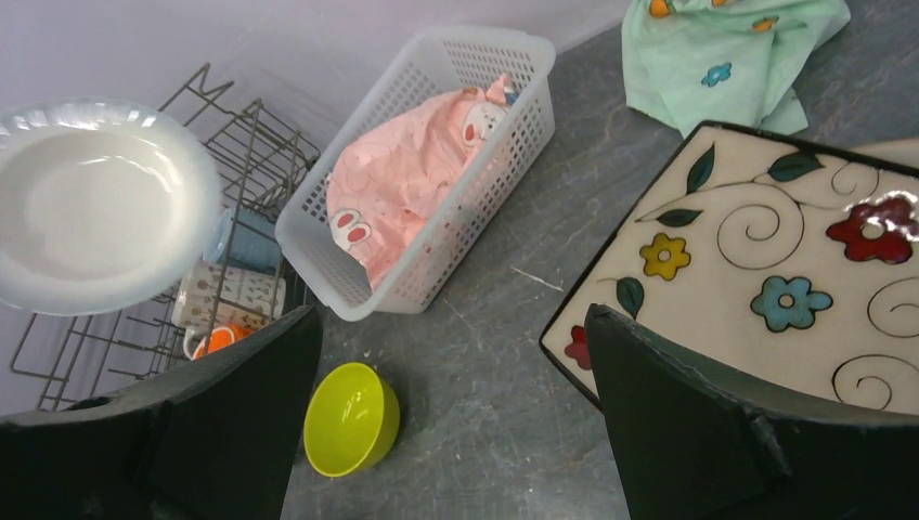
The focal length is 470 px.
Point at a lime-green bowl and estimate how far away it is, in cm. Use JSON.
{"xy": [352, 412], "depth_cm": 52.2}
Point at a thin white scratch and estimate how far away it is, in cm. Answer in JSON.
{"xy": [515, 270], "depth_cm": 49.7}
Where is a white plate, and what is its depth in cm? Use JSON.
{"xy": [109, 186], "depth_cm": 42.2}
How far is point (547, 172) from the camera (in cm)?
53.0
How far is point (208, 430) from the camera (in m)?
0.08
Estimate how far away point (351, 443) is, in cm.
50.3
